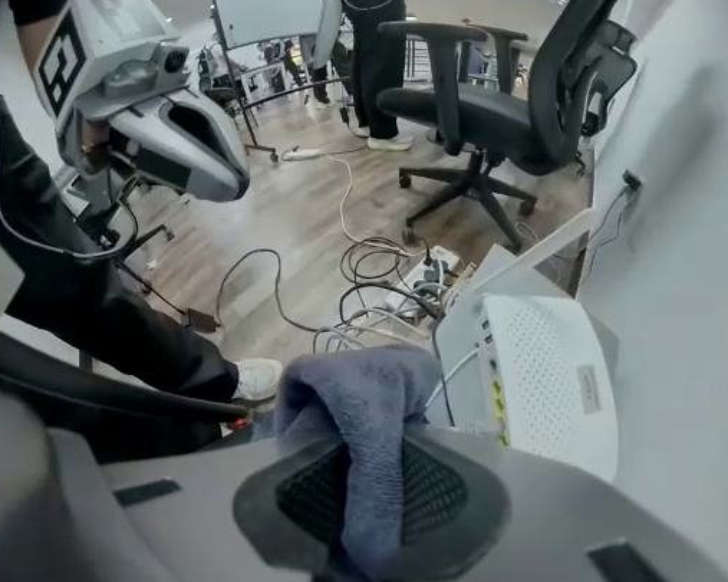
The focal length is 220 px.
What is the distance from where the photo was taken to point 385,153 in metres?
1.261

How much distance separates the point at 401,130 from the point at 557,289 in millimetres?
1794

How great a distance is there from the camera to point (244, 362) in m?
0.530

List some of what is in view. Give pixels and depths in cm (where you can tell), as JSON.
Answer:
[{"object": "cloth", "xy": [362, 410]}, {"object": "white router", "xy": [549, 380], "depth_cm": 12.3}]

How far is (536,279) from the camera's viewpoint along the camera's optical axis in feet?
0.711

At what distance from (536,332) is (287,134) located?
2.157 m

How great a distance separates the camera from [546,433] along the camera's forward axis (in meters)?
0.104

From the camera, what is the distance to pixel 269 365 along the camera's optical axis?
1.734 feet

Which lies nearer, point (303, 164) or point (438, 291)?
point (438, 291)

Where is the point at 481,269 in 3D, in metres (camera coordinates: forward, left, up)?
(0.226, -0.133, 0.027)

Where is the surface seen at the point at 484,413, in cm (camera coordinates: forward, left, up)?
(14.1, -9.6, -9.6)

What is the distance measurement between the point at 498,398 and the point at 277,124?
8.623ft

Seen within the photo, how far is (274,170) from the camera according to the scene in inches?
49.66

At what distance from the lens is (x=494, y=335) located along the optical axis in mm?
148

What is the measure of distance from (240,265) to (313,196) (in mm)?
489

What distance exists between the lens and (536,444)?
101mm

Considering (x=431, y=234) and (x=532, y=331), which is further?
(x=431, y=234)

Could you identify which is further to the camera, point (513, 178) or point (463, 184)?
point (513, 178)
